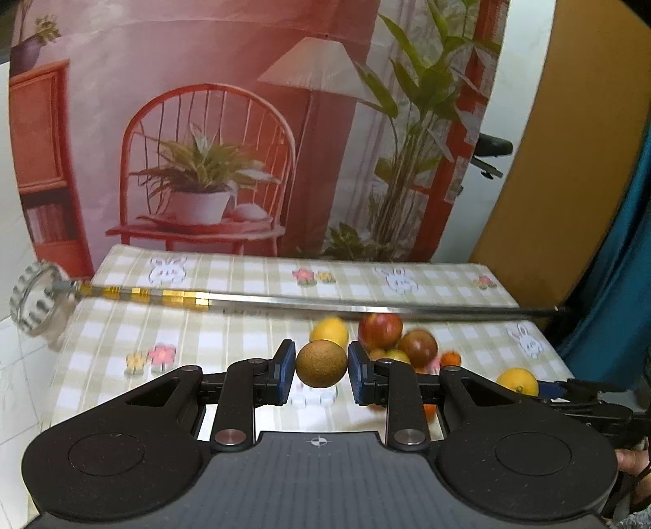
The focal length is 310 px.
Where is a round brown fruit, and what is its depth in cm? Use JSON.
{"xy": [419, 344], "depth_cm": 41.6}
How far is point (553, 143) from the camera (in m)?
0.520
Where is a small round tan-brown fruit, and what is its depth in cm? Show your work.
Pixel: (322, 362)
Opposite edges: (321, 339), (321, 388)
Span in the image = 388 - 339 = 49 px
Real span ≈ 2.4 cm
Distance = focal length * real span / span in the image = 310 * 2.4 / 49 = 15.2 cm
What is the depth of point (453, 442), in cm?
5.5
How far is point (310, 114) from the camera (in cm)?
60.2
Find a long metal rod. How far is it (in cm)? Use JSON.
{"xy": [195, 300], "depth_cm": 44.7}
